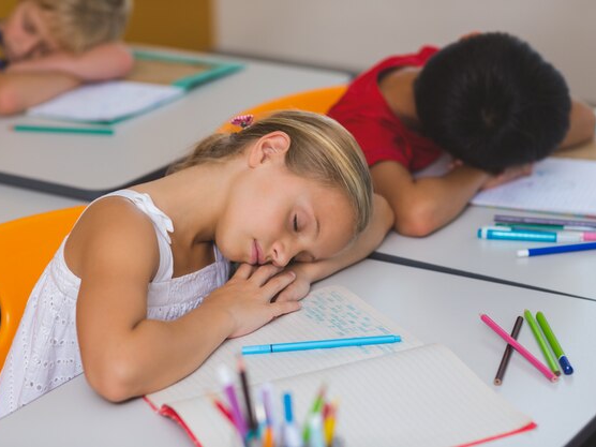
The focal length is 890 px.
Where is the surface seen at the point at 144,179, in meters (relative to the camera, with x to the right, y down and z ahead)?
(-0.31, -0.09, 1.81)

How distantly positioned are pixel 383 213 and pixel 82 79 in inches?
50.2

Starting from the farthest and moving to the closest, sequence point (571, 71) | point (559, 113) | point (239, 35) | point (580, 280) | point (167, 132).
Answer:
point (239, 35) > point (571, 71) > point (167, 132) > point (559, 113) > point (580, 280)

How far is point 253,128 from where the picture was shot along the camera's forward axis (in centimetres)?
138

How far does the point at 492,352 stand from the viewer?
44.9 inches

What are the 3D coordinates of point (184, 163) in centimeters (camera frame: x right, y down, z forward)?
(-18, -9, 141)

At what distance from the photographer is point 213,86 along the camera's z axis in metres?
2.48

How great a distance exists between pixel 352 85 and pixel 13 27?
1.21m

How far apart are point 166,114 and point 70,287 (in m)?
1.07

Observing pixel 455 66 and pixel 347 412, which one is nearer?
pixel 347 412

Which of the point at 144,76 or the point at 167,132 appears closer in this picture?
the point at 167,132

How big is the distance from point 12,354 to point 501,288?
28.4 inches

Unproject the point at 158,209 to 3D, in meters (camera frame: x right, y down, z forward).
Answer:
(-0.19, -0.02, 1.23)

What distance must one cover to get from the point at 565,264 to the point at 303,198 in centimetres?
47

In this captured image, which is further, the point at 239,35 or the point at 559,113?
the point at 239,35

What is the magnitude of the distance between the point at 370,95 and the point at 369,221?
0.54m

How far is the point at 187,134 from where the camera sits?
6.82 feet

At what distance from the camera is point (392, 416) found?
0.97m

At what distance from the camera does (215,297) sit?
48.4 inches

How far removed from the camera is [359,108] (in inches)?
71.4

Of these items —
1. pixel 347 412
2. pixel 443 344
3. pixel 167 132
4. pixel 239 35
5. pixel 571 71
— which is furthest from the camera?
pixel 239 35

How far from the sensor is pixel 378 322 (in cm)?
121

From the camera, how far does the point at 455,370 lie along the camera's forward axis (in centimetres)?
107
